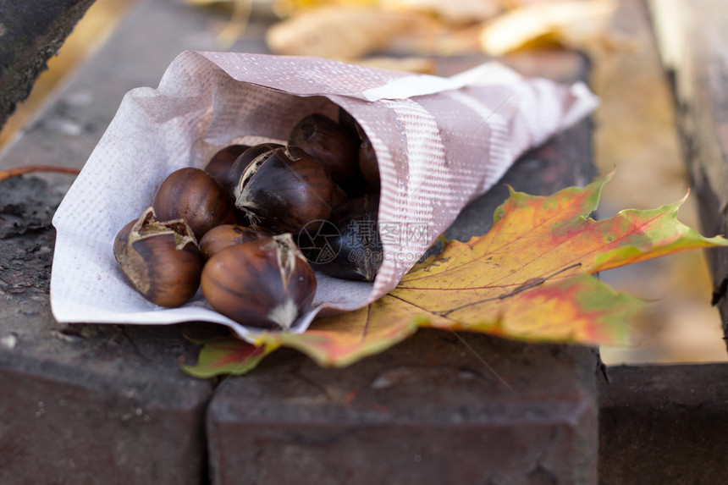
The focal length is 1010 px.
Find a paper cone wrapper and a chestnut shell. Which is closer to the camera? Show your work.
Paper cone wrapper: pixel (267, 107), depth ~ 34.3 cm
Chestnut shell: pixel (260, 283), depth ~ 27.0 cm
Depths: 27.0 < 34.3
Closer to the camera: chestnut shell
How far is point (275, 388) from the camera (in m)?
0.267
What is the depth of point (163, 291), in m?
0.284
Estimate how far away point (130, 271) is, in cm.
28.9
